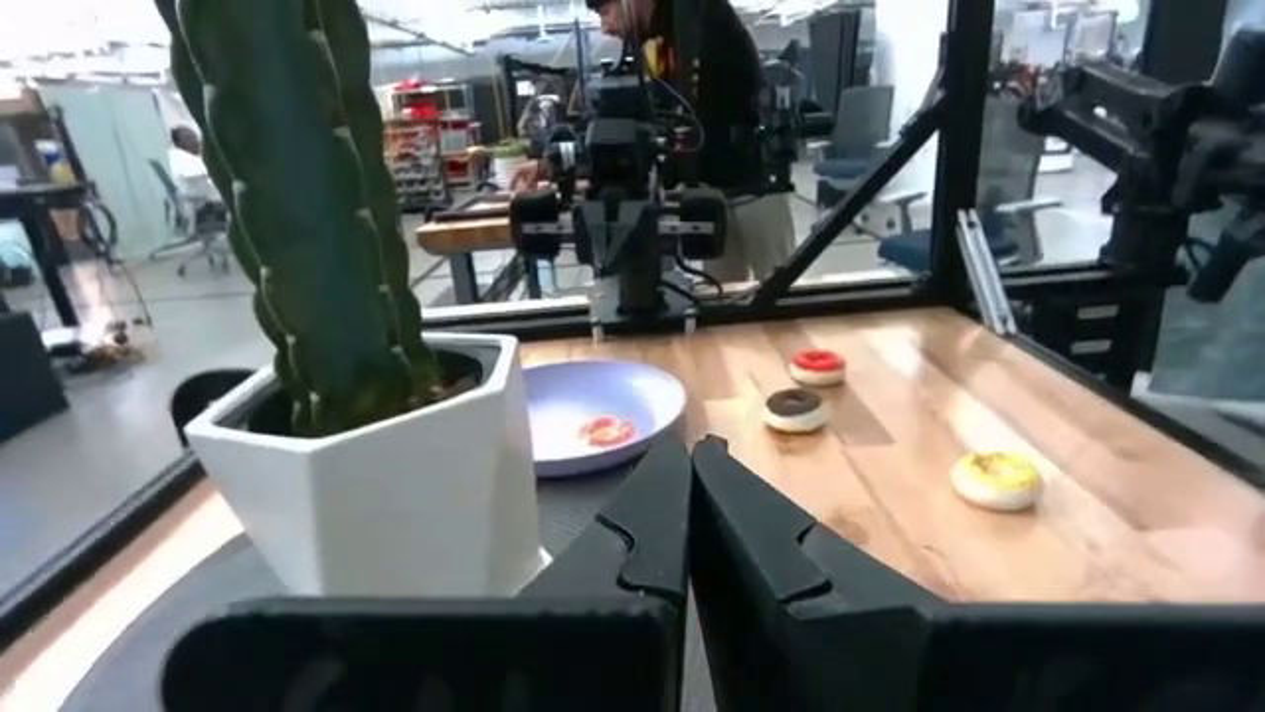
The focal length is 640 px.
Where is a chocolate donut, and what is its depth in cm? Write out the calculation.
Position in the image: (793, 406)
Edges: (765, 411), (825, 411)
Span in pixels = 825 - 765 = 60 px
Physical span ≈ 4.5 cm
Depth = focal length × physical span / span in pixels = 640 × 4.5 / 60 = 48.0 cm
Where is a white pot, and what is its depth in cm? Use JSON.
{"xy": [384, 511], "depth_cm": 25.0}
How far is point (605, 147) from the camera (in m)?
0.545
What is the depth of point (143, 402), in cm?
262.1
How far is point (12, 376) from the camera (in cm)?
242.3
